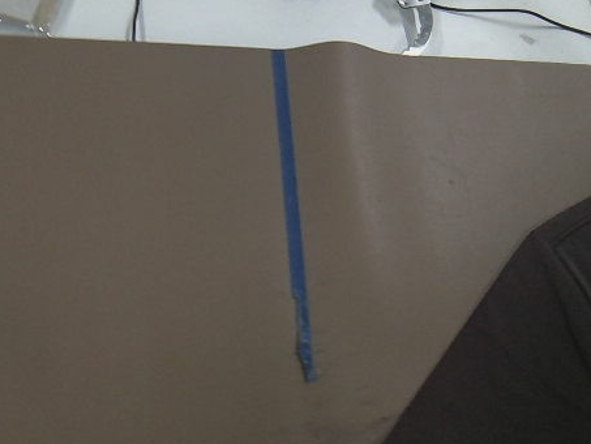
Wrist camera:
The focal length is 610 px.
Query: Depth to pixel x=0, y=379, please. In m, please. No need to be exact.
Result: Roughly 0.33 meters.
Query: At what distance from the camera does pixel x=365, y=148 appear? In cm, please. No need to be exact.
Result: Roughly 45 centimeters from the viewpoint.
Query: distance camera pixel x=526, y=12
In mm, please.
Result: Approximately 709 millimeters.
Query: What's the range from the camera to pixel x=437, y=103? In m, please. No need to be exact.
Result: Looks like 0.48 meters.
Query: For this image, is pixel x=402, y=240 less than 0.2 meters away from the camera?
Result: no
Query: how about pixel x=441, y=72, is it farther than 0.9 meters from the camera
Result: no
